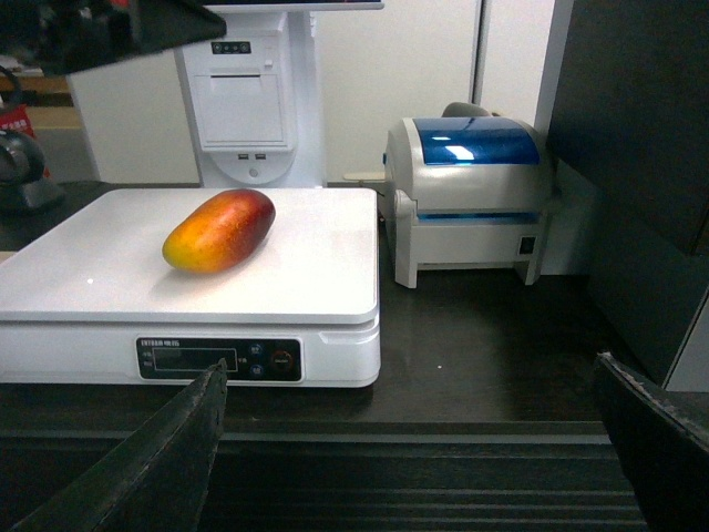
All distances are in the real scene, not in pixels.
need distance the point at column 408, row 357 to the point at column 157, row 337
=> The distance is about 22.3 cm.
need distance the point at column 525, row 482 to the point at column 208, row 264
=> The distance is about 33.3 cm.
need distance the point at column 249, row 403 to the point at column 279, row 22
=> The distance is about 43.6 cm.
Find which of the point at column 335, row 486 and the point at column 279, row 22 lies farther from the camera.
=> the point at column 279, row 22
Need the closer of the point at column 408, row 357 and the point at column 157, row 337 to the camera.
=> The point at column 157, row 337 is nearer.
